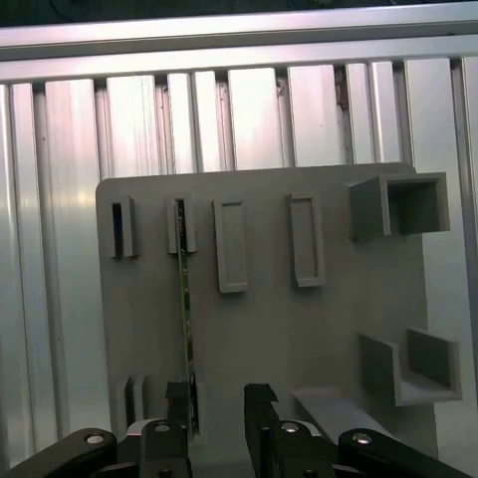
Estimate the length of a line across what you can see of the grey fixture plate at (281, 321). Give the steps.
True size ≈ 20.5 cm
Opposite edges: (105, 329), (425, 306)
Size in the image = √((425 − 105)² + (329 − 306)²) = 321 px
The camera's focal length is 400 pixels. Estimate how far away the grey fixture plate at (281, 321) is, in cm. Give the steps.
Distance = focal length × true size / size in the image = 400 × 20.5 / 321 = 25.5 cm
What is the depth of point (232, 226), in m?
0.240
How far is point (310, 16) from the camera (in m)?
0.258
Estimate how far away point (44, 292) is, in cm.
25.2
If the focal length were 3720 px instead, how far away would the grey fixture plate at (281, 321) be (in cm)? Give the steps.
Distance = focal length × true size / size in the image = 3720 × 20.5 / 321 = 237.6 cm
